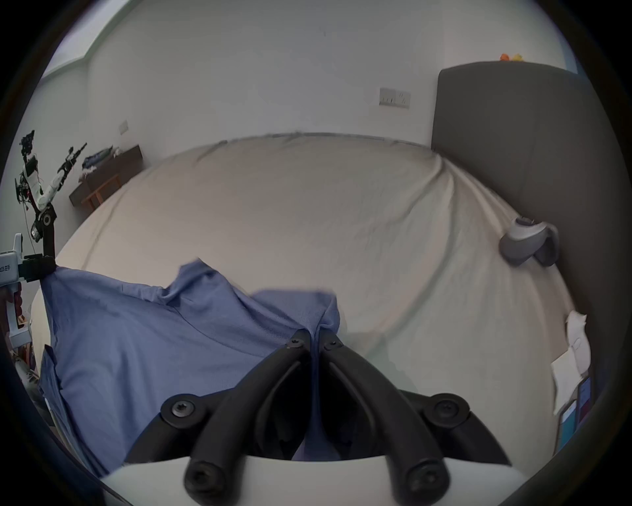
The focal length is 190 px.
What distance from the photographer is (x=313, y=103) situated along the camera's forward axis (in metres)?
0.820

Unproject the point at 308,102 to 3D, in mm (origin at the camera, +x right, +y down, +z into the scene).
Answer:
(-40, -834, 817)

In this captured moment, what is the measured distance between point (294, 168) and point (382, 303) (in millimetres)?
444

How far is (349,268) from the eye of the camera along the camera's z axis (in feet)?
0.747

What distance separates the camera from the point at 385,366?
142 mm

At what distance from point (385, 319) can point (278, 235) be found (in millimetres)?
191

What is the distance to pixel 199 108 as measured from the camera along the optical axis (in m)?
0.815

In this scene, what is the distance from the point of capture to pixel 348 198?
353 mm

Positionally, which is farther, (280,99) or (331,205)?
(280,99)

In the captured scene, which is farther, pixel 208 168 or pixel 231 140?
pixel 231 140

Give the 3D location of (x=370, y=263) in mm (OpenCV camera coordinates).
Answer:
(69, 13, 232)

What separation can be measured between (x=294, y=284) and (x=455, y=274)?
0.214m

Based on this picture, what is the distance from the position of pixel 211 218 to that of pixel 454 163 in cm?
91.5

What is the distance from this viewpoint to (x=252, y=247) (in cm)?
26.3

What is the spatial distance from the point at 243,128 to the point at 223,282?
1.146m

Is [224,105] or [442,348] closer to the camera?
[442,348]

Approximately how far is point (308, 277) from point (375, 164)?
1.481 ft

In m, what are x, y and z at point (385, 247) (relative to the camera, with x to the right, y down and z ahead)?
(0.098, -0.009, 0.251)

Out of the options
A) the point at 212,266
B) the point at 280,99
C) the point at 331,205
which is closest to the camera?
the point at 212,266

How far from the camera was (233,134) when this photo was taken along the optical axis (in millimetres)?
963

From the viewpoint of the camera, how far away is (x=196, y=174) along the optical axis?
56.3 centimetres

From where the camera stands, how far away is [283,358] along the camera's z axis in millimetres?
75

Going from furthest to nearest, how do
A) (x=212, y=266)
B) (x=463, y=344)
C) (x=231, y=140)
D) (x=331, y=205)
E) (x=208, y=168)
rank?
(x=231, y=140)
(x=208, y=168)
(x=331, y=205)
(x=212, y=266)
(x=463, y=344)
